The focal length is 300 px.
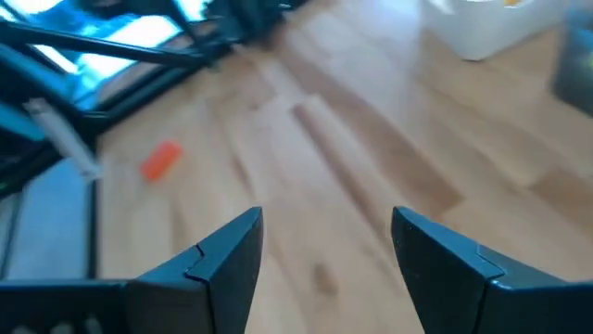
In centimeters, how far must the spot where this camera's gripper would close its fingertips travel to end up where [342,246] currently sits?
18.5

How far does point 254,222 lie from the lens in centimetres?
9.2

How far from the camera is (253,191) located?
0.36 m

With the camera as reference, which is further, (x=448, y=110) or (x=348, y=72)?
(x=348, y=72)

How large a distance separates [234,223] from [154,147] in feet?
1.46

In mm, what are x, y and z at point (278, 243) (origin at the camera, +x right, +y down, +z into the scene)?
(-25, 76, 308)

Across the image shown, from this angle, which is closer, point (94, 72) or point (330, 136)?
point (330, 136)

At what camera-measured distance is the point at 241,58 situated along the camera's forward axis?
0.52 metres

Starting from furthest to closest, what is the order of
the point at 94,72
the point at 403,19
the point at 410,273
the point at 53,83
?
the point at 94,72 → the point at 53,83 → the point at 403,19 → the point at 410,273

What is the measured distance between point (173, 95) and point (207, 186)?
9.39 inches

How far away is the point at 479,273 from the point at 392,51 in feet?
1.30

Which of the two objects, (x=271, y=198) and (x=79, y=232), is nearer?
(x=271, y=198)

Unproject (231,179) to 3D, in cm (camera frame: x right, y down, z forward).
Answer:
(-9.1, 1.4, 38.4)

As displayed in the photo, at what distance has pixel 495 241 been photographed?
244 mm

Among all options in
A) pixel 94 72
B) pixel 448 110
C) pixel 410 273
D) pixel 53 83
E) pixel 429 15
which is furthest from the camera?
pixel 94 72

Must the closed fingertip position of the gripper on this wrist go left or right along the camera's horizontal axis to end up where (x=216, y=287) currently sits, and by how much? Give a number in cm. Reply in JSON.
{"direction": "left", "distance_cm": 2.9}

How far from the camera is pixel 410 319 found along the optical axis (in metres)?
0.23

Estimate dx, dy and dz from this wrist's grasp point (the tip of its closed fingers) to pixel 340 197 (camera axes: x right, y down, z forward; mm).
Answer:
(29, 11, 203)

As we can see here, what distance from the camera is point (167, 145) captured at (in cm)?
45.6

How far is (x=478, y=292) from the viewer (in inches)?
2.44

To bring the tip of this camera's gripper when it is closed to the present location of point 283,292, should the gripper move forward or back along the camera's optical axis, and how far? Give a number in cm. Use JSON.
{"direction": "forward", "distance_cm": 17.1}

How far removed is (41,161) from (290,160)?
0.51 metres

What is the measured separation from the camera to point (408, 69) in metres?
0.38

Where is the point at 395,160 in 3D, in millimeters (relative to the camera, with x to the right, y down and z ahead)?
(96, -8, 314)

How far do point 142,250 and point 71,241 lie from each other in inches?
5.68

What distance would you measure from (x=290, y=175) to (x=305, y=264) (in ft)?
0.35

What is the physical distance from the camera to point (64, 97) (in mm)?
487
